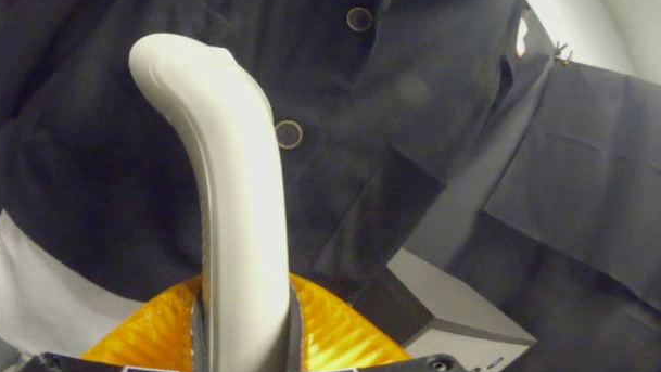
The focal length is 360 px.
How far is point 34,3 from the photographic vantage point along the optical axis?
0.494 feet

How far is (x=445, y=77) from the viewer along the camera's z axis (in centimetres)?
30.6

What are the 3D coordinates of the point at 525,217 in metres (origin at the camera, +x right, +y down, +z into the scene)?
(0.650, 0.134, 1.043)

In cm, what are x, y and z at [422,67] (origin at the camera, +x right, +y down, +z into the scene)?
(8.5, -11.4, 28.8)

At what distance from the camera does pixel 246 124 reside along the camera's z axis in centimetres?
12.1

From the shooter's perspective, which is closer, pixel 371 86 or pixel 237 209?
pixel 237 209

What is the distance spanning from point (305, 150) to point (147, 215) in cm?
12.3

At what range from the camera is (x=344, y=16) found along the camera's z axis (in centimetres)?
24.4

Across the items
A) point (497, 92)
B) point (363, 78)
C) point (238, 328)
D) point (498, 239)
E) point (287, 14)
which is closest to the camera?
point (238, 328)

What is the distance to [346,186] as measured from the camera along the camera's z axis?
0.284 m

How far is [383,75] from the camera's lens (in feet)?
0.887

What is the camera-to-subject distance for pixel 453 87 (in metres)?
0.315

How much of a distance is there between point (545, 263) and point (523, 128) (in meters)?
0.553

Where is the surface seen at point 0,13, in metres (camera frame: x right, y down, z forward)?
(-0.652, -0.393, 0.397)

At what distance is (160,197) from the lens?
0.212m

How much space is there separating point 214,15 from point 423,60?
0.595 ft

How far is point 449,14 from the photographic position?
0.958 ft

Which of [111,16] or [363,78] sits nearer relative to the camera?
[111,16]

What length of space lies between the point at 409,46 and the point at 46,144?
0.298 m

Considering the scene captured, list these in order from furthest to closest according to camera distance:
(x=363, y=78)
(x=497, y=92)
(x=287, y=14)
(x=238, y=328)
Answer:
(x=497, y=92) → (x=363, y=78) → (x=287, y=14) → (x=238, y=328)

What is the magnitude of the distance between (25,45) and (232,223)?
22.0 centimetres

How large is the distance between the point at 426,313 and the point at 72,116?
0.384 metres

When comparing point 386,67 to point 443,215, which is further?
point 443,215
